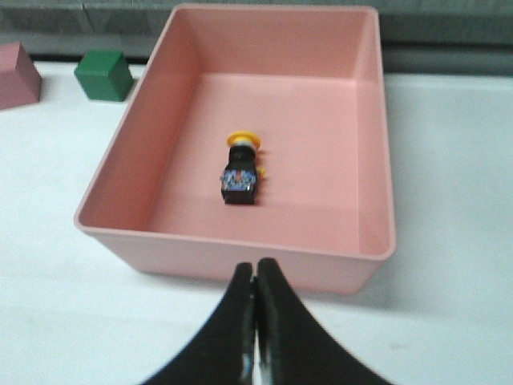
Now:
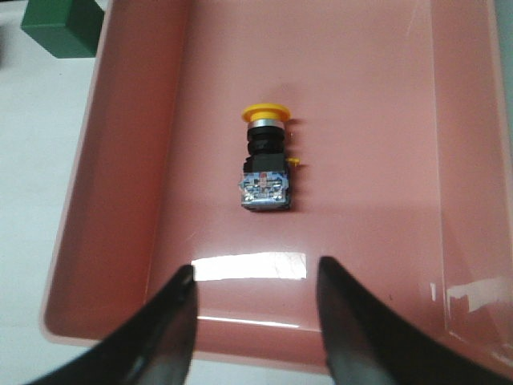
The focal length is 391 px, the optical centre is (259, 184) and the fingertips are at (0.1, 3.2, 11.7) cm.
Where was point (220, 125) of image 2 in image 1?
[209, 150]
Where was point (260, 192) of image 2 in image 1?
[235, 184]
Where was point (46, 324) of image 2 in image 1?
[79, 220]
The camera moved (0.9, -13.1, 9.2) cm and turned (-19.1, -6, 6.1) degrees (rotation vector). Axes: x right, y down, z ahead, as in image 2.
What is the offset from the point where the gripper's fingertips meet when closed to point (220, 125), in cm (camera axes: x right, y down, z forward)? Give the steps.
Match in image 1: (209, 150)
Lens distortion: small
Corrected for the turn = (209, 150) rotated by (19.1, 6, -6.1) degrees = (237, 14)
Parallax in y = 14 − 125 = -111 px
Pixels from centre = 14 − 184 = -170 px
Depth = (focal length × move down − pixels from centre × move ahead) ÷ parallax = (391 × (-13.1) − (-170) × 9.2) ÷ (-111) = (-5122.1 − (-1564)) ÷ (-111) = -3558.1 ÷ (-111) = 32.1 cm
Right of the camera = (x − centre x) × depth ÷ focal length = (220 − 259) × 32.1 ÷ 391 = -3.2 cm
Down from the camera = (y − centre y) × depth ÷ focal length = (125 − 184) × 32.1 ÷ 391 = -4.8 cm
From the fingertips = (right, down, depth) − fingertips = (-3.2, -4.8, 32.1) − (0.1, 3.2, 11.7) = (-3.3, -8.0, 20.4) cm
Would closing now pinch that exact spot? no
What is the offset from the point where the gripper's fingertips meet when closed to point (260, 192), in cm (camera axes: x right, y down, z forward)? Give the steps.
Match in image 1: (235, 184)
Lens distortion: small
Corrected for the turn = (235, 184) rotated by (19.1, 6, -6.1) degrees = (269, 49)
Parallax in y = 49 − 192 = -143 px
Pixels from centre = 49 − 184 = -135 px
Depth = (focal length × move down − pixels from centre × move ahead) ÷ parallax = (391 × (-13.1) − (-135) × 9.2) ÷ (-143) = (-5122.1 − (-1242)) ÷ (-143) = -3880.1 ÷ (-143) = 27.1 cm
Right of the camera = (x − centre x) × depth ÷ focal length = (260 − 259) × 27.1 ÷ 391 = 0.1 cm
Down from the camera = (y − centre y) × depth ÷ focal length = (192 − 184) × 27.1 ÷ 391 = 0.6 cm
From the fingertips = (right, down, depth) − fingertips = (0.1, 0.6, 27.1) − (0.1, 3.2, 11.7) = (0.0, -2.6, 15.4) cm
Would closing now pinch that exact spot? no
